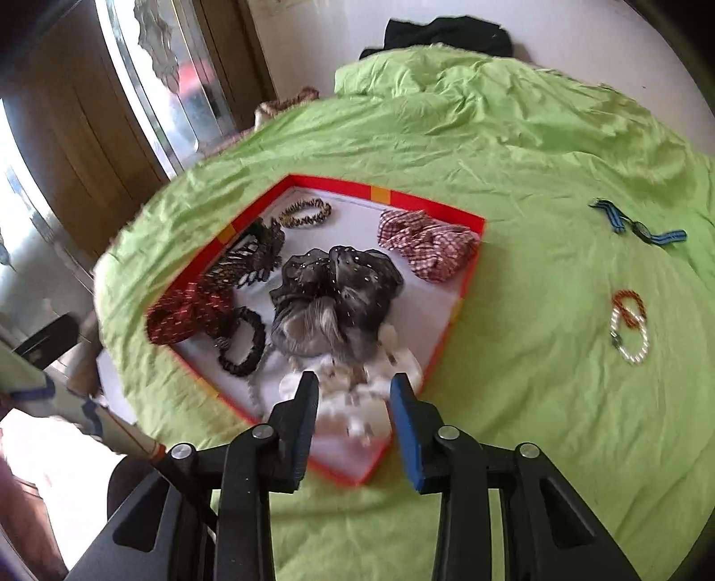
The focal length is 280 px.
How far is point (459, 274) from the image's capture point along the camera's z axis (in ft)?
0.772

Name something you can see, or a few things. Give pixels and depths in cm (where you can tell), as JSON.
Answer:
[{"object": "checked scrunchie", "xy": [425, 243], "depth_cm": 22.9}, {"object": "black hair tie", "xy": [243, 342]}, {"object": "blue striped band", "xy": [639, 225]}, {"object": "red-rimmed tray", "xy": [384, 195], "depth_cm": 29.9}, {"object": "grey scrunchie", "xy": [335, 291], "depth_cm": 17.5}]

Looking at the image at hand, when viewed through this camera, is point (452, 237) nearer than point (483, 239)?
Yes

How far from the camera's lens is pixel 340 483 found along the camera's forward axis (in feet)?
0.508

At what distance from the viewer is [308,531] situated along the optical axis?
13.9 cm

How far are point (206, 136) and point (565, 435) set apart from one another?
1268 mm

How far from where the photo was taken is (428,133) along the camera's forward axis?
43.0 centimetres

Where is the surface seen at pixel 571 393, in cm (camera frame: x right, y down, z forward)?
(17.8, 7.0, 16.2)

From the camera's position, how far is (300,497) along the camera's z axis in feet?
0.485

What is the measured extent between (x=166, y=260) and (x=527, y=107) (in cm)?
66.4

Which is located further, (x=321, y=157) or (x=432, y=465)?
(x=321, y=157)

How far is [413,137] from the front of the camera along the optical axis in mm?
424

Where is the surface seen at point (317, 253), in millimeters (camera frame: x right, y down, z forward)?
(-27, -42, 208)

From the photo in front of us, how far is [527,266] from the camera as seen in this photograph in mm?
237

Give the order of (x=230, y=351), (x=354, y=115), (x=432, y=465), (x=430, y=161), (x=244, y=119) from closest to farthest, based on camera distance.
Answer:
(x=432, y=465) < (x=230, y=351) < (x=430, y=161) < (x=354, y=115) < (x=244, y=119)

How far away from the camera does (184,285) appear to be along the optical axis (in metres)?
0.267

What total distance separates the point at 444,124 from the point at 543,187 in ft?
0.775

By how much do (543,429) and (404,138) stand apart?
48.3 cm
